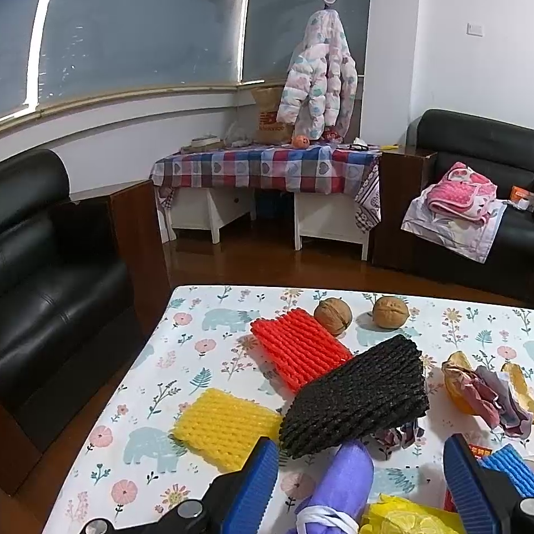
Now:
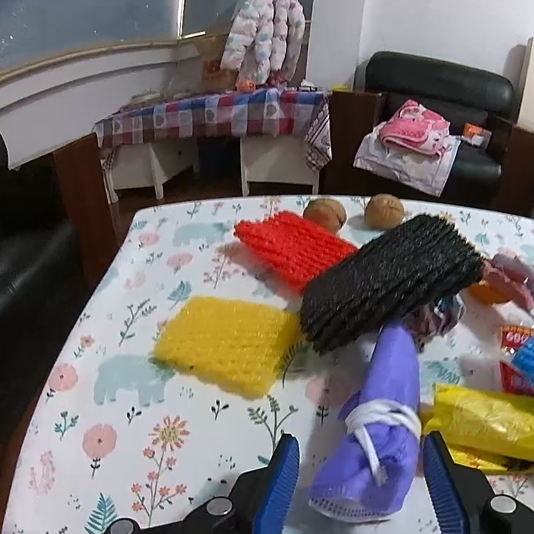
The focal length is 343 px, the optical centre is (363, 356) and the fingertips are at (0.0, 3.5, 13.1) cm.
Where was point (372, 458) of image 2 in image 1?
out of view
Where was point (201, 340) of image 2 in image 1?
[207, 430]
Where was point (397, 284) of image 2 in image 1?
[350, 414]
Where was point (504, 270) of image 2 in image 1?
[479, 386]
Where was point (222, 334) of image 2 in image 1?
[224, 428]
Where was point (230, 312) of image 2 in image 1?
[232, 409]
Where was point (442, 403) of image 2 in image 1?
[375, 515]
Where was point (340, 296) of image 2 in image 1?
[309, 416]
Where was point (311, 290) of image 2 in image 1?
[298, 400]
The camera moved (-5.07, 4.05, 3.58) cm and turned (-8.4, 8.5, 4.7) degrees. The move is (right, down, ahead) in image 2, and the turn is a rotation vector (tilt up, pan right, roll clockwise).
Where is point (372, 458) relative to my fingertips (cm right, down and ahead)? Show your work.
Same point in image 1: out of view, so can't triangulate
Depth ~ 12.7 cm
Right of the camera = (x - centre x) * depth / focal length = (372 - 363) * 12.7 / 343 = 0.3 cm
Down from the camera = (y - centre y) * depth / focal length = (458 - 356) * 12.7 / 343 = 3.8 cm
Offset = (right, down, depth) - fingertips = (0.3, 3.8, 12.7) - (0.0, 3.5, 13.1) = (0.3, 0.3, -0.4) cm
Is that point where the fingertips would close? yes
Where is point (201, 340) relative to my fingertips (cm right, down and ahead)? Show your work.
Same point in image 1: (207, 430)
Lens distortion: too large to triangulate
Depth ~ 17.9 cm
Right of the camera ~ -9.2 cm
Down from the camera ~ -0.9 cm
Offset = (right, down, depth) - fingertips = (-9.2, -0.9, 17.9) - (0.0, 3.5, 13.1) = (-9.2, -4.4, 4.8) cm
Is that point where the fingertips would close? no
